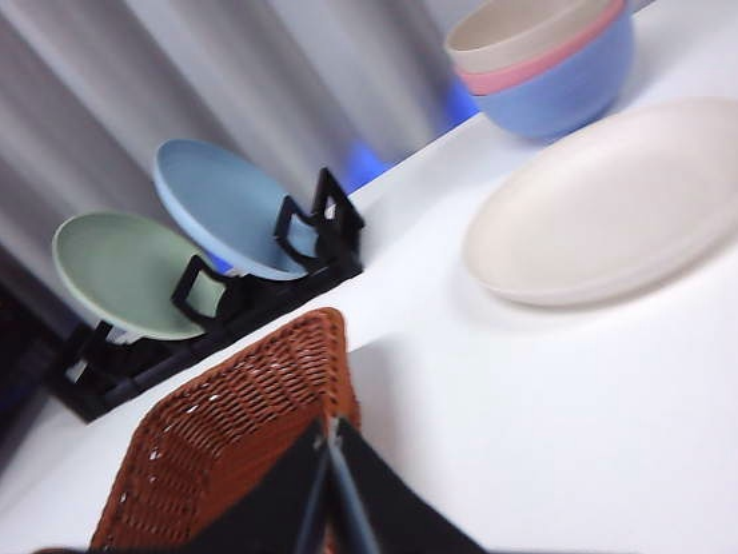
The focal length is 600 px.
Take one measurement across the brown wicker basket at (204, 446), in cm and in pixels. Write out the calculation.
Actual span ≈ 20.1 cm
Opposite edges: (100, 519), (345, 356)
Apparent span = sqrt((345 - 100)^2 + (519 - 356)^2) = 294 px
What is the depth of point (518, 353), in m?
0.389
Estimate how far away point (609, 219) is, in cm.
42.9
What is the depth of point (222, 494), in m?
0.454
